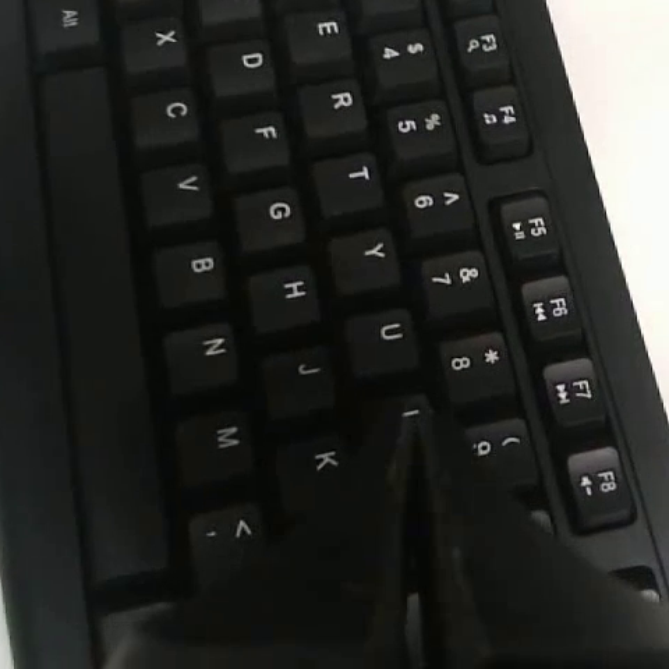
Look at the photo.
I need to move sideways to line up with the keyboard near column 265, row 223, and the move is 32mm to the left.
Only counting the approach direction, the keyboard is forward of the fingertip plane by 50mm.
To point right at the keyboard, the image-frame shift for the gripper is up.
